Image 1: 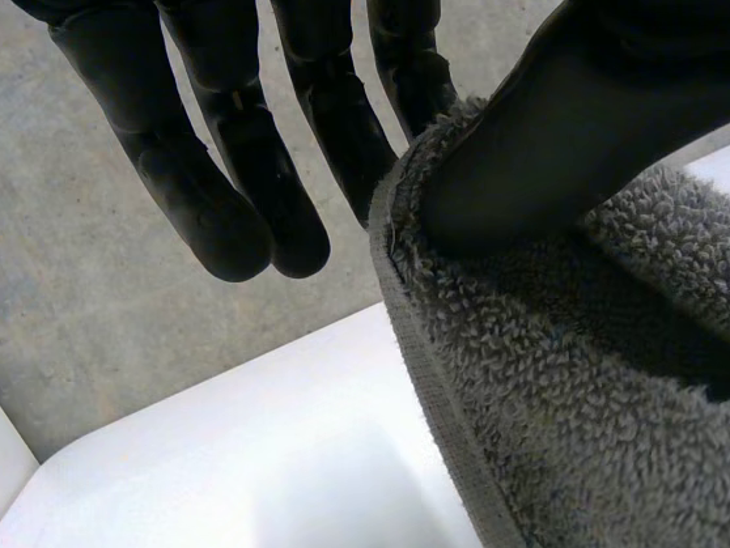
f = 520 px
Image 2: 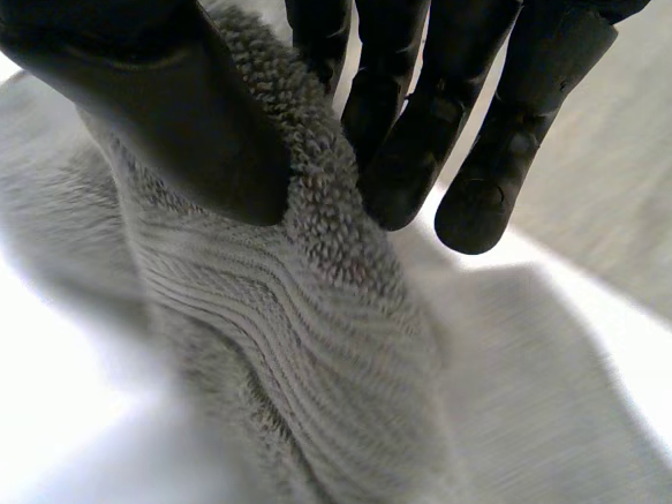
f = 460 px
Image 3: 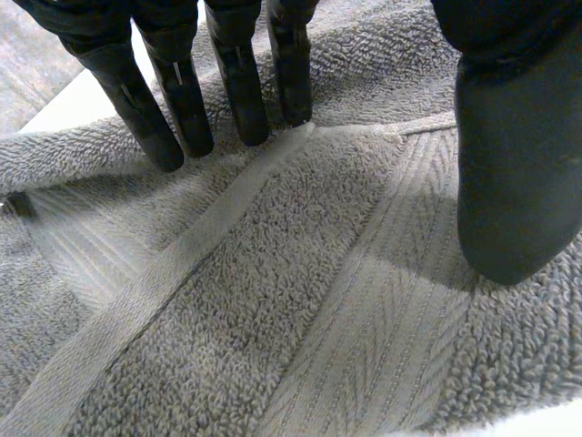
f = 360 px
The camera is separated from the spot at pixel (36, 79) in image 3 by 463 mm.
